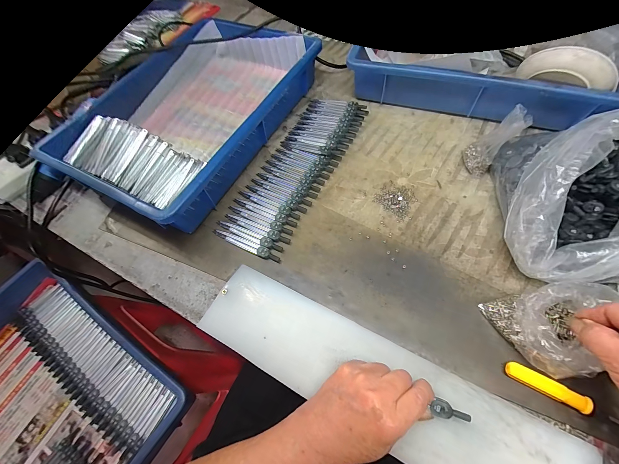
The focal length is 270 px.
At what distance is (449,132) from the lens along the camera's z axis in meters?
0.44

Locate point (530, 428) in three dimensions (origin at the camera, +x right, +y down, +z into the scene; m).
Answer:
(0.209, 0.185, 0.250)

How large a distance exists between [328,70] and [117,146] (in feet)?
1.36

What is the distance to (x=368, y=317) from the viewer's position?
318 mm

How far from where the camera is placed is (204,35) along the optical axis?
497 millimetres

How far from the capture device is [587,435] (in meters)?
0.25

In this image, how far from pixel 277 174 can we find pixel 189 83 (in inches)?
11.22

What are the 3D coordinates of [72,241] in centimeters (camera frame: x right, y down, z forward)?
(-34.4, 1.4, 38.4)

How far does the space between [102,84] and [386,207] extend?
0.57 metres

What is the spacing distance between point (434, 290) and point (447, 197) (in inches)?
5.76

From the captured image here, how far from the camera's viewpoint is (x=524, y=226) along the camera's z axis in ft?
1.01

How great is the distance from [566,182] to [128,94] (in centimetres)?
64.1

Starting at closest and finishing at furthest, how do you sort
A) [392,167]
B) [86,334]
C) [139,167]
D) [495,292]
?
[495,292], [139,167], [392,167], [86,334]

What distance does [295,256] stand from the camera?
36.2 cm

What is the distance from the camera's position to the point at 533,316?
0.867 ft

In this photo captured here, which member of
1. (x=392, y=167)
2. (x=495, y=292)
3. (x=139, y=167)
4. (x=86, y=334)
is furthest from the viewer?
(x=86, y=334)

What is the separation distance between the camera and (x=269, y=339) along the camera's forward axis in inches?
12.08

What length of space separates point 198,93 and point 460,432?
64.0 centimetres

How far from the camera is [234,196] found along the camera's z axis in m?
0.41

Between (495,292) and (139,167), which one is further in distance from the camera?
(139,167)

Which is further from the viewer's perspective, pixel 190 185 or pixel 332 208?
pixel 332 208

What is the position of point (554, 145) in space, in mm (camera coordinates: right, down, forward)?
(297, -104, 321)

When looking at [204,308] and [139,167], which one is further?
[139,167]
